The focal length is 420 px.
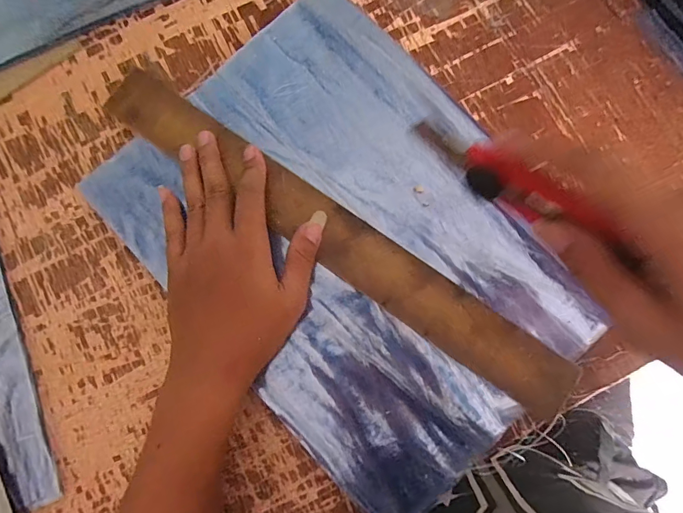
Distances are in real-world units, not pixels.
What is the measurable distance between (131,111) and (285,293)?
0.21 metres

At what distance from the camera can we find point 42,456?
0.32m

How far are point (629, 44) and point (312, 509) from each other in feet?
1.55

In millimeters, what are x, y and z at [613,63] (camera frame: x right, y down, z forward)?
(238, -169, 367)

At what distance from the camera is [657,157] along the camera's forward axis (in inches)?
13.97

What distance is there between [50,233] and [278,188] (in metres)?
0.20

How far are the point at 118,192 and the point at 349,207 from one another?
193 millimetres

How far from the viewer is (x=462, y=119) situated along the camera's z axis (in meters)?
0.34

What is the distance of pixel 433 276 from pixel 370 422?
0.12 metres

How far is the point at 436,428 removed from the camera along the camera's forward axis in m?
0.32

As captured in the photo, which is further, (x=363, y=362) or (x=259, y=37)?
(x=259, y=37)

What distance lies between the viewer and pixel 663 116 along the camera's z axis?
0.36 metres

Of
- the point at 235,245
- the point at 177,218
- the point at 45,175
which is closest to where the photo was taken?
the point at 235,245

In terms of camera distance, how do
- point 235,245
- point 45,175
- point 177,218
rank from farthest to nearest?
point 45,175 → point 177,218 → point 235,245

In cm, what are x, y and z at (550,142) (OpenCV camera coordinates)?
(10.0, -5.5, 20.0)

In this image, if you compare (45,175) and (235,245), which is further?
(45,175)

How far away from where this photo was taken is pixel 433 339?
1.053 feet

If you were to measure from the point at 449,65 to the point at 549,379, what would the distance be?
273 mm

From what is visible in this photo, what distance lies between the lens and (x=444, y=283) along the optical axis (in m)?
0.32

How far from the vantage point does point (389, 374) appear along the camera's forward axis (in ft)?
1.06

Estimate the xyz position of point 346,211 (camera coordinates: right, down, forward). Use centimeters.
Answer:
(0.4, -3.7, 33.9)

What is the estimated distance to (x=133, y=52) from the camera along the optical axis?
1.255 feet

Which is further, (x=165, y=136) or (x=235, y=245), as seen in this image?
(x=165, y=136)
